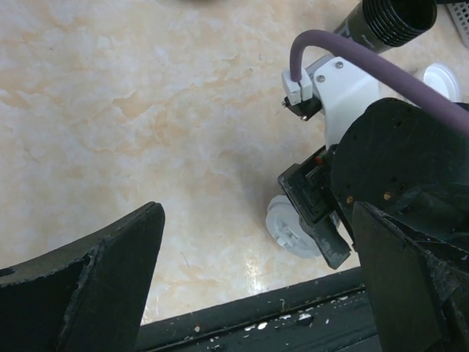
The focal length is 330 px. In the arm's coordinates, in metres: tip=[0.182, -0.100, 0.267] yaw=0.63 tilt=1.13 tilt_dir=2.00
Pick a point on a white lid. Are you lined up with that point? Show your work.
White lid: at (296, 241)
Where the gripper would land if it went straight down: (166, 229)
Error right in the picture ≈ 0.142 m
Error up in the picture ≈ -0.013 m
Picture right, in the arm's axes = (cos(yaw), sin(yaw)) = (cos(0.63), sin(0.63)) = (0.808, 0.589)
Picture up, in the arm's axes = (-sin(yaw), cos(yaw)) = (-0.589, 0.808)
Move = error right · picture right + error up · picture up = 0.142 · (0.808, 0.589) + (-0.013) · (-0.589, 0.808) = (0.122, 0.073) m
Goal = tip + move = (0.182, -0.100) + (0.122, 0.073) = (0.304, -0.027) m
Length of the move = √(0.122² + 0.073²) = 0.142 m
Lined up (within 0.02 m)? 0.142 ≥ 0.02, so no
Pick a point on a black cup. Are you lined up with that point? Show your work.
Black cup: at (394, 15)
Where the gripper would land if it went straight down: (166, 229)
Error right in the picture ≈ 0.233 m
Error up in the picture ≈ 0.256 m
Picture right, in the arm's axes = (cos(yaw), sin(yaw)) = (cos(0.63), sin(0.63)) = (0.808, 0.589)
Picture up, in the arm's axes = (-sin(yaw), cos(yaw)) = (-0.589, 0.808)
Move = error right · picture right + error up · picture up = 0.233 · (0.808, 0.589) + 0.256 · (-0.589, 0.808) = (0.037, 0.344) m
Goal = tip + move = (0.182, -0.100) + (0.037, 0.344) = (0.219, 0.244) m
Length of the move = √(0.037² + 0.344²) = 0.346 m
Lined up (within 0.02 m)? 0.346 ≥ 0.02, so no
